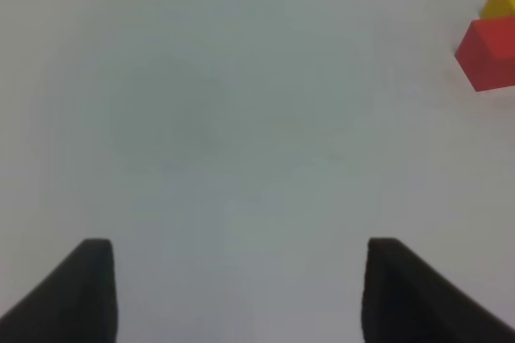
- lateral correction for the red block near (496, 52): Right.
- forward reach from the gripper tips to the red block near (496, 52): 0.31 m.
